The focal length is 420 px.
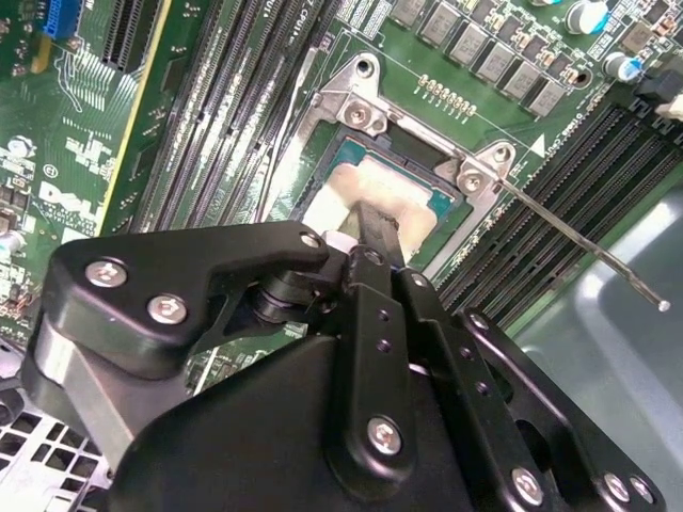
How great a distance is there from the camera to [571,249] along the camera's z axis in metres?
0.166

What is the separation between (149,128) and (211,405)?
9.4 cm

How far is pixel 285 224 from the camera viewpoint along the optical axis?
0.118 metres

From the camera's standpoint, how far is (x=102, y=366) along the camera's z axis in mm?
66

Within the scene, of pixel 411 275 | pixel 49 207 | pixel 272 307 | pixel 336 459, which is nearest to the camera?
pixel 336 459

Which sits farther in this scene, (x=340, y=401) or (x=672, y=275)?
(x=672, y=275)

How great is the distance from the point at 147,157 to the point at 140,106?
29 millimetres

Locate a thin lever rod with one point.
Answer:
(576, 240)

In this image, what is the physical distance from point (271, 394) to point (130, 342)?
24mm

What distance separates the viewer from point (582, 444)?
9.1 cm

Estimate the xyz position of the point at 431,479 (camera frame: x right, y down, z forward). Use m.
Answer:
(0.015, 0.037, 0.069)

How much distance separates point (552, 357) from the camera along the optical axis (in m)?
0.171

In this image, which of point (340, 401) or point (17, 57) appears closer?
point (340, 401)

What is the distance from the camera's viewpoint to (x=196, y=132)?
0.145 m

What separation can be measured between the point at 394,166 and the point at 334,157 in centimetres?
2.1

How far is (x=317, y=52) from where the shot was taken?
0.432 feet

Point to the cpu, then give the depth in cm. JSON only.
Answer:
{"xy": [348, 197], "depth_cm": 14.9}

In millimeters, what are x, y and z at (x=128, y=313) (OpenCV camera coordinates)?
(-33, 9, 66)

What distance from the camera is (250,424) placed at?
0.209 feet
